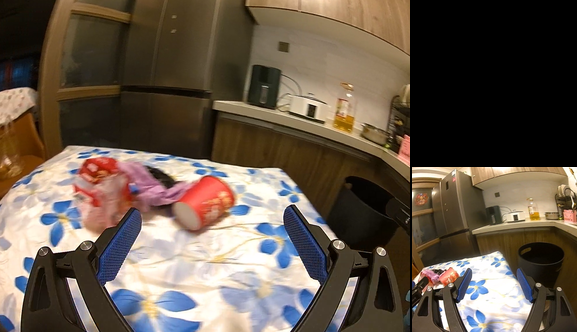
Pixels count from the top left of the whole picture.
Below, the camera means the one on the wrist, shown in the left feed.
The distance between the lens and the flowered tablecloth @ column 203, row 268 is 20.3 centimeters.
A string stretched from the purple wrapper @ column 154, row 184 to the flowered tablecloth @ column 203, row 268 would measure 14.5 centimeters.
Between the purple wrapper @ column 154, row 184 and the dark fridge @ column 168, row 63, the one that lies farther from the camera is the dark fridge.
The depth of the point at column 132, row 115 is 110.5 centimeters.
